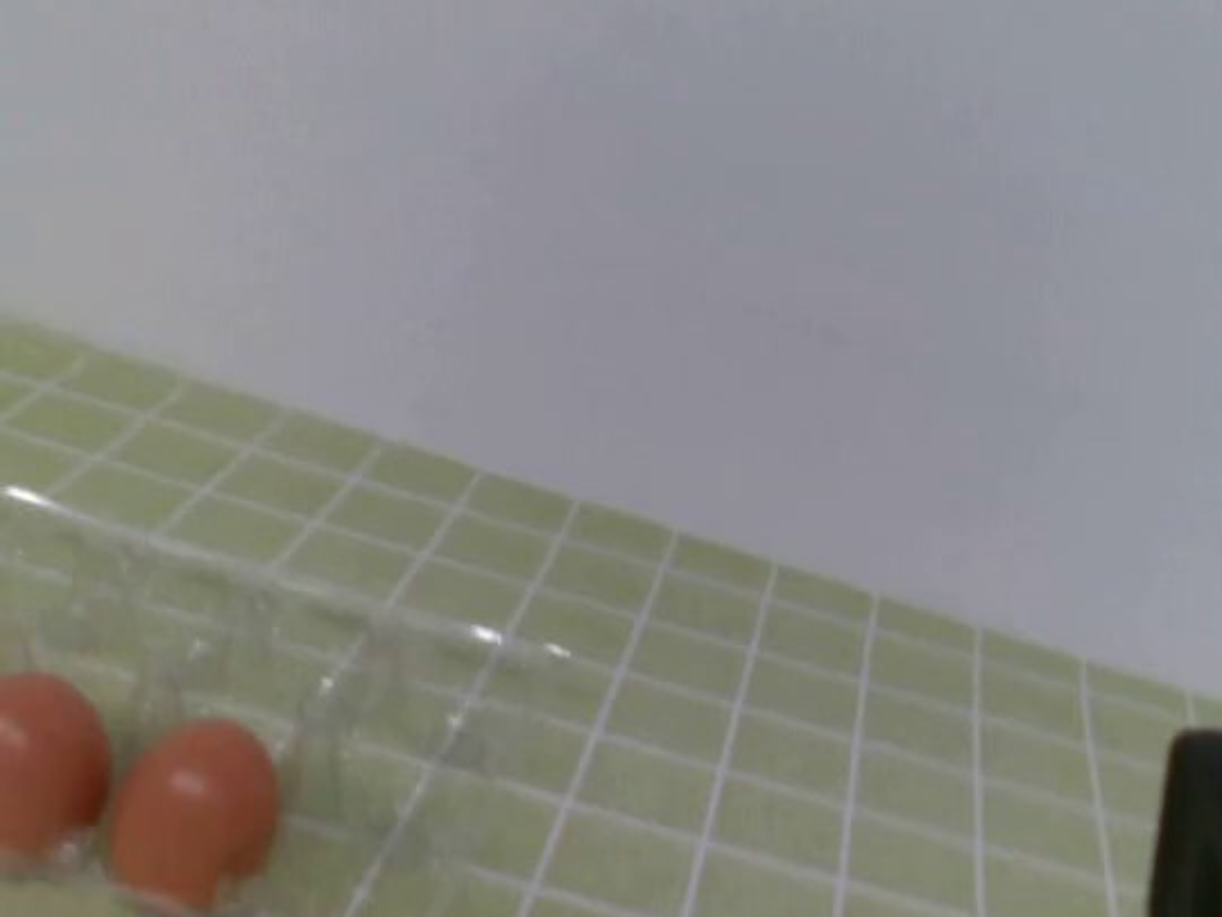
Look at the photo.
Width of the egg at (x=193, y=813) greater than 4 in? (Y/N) N
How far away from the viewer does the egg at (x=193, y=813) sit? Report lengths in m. approx. 0.372 m
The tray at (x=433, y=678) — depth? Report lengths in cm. approx. 49.9 cm
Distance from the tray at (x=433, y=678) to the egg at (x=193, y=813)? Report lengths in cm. approx. 13.4 cm
